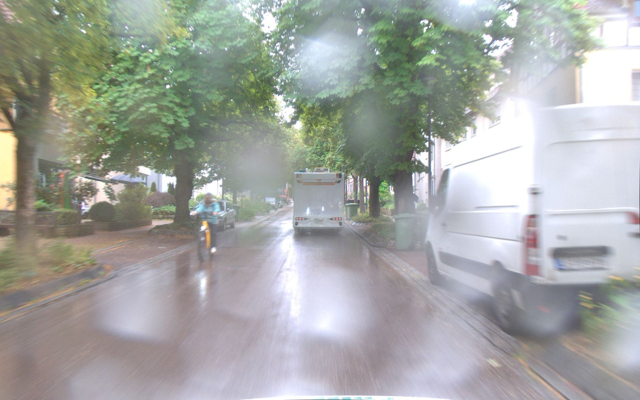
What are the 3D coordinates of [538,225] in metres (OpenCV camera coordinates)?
(2.24, 0.29, 5.67)

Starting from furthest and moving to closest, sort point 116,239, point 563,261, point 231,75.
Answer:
1. point 231,75
2. point 116,239
3. point 563,261

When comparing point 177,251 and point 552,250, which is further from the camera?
point 177,251

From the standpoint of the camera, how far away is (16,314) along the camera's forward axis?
23.8 feet

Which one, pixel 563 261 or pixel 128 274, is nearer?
pixel 563 261

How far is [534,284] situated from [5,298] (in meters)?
6.98

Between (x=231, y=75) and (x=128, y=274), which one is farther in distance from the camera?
(x=231, y=75)

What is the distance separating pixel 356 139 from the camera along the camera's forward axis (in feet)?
99.8

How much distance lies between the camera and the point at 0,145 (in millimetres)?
20741

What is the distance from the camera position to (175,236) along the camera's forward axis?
68.8 ft

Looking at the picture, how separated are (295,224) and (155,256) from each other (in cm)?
861

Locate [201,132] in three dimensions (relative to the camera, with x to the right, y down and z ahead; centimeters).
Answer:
(-573, -284, 2499)

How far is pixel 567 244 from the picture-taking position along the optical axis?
16.4 feet

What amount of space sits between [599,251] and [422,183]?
43.4 metres

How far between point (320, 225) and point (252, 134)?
22.8 feet

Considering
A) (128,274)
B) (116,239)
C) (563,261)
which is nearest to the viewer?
(563,261)

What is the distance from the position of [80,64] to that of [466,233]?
8.09 metres

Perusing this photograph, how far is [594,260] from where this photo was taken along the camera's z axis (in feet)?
18.2

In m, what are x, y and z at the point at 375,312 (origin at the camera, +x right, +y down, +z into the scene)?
(0.68, 1.48, 7.22)

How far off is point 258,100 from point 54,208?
10292 millimetres

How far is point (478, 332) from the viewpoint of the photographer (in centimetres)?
658

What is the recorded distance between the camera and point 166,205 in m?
34.9

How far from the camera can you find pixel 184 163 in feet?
74.3
